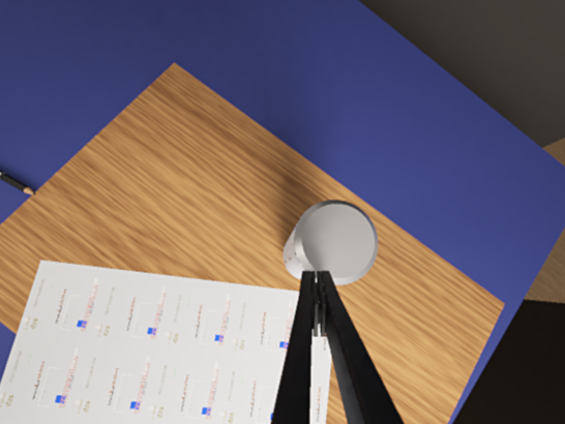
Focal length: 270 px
Depth reading at the can near (x=332, y=242)? (Unit: mm)
156 millimeters
How far does the camera sit from the pencil near (x=0, y=174)? (Unit: mm)
285 millimeters
Does pixel (x=11, y=385) sit beyond the 110 millimeters mark from the camera?
yes
